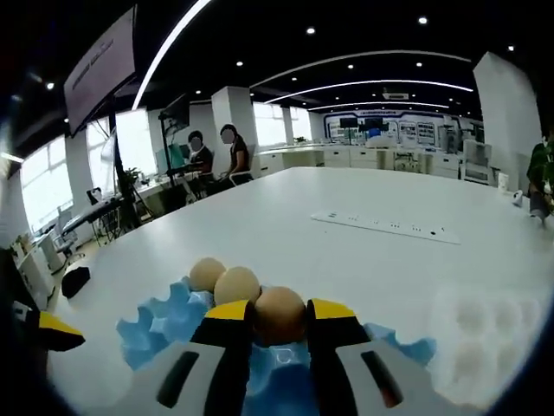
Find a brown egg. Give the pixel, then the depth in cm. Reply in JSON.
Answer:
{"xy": [279, 319], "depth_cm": 9.3}

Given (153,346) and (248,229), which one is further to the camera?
(248,229)

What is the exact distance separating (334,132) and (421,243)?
651.6cm

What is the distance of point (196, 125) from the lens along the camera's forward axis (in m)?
4.290

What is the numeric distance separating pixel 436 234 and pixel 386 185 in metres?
0.334

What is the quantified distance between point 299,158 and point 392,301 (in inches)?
139.22

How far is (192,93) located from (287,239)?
5039mm

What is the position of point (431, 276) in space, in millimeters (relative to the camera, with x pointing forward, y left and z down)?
(156, -185, 75)

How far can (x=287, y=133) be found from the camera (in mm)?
6002

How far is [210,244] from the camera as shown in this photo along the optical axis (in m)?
0.313

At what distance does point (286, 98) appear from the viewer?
5431mm

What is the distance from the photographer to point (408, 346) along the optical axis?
0.080m

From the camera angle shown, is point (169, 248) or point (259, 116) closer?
point (169, 248)

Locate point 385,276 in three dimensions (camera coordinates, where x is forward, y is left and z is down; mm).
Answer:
(182, -125, 73)

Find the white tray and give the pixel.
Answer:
[485,339]

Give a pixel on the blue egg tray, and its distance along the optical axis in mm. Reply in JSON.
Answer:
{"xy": [148, 336], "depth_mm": 99}

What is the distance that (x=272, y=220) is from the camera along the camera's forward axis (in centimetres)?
38.4

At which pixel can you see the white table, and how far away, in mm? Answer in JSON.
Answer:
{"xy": [285, 227], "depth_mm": 345}

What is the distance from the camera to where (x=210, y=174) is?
245.3cm

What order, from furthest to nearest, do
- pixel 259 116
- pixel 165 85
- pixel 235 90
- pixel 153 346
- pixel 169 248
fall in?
pixel 259 116 → pixel 235 90 → pixel 165 85 → pixel 169 248 → pixel 153 346

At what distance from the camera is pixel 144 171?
3.428 m

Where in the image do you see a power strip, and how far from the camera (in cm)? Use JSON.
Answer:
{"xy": [385, 227], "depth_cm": 28.7}
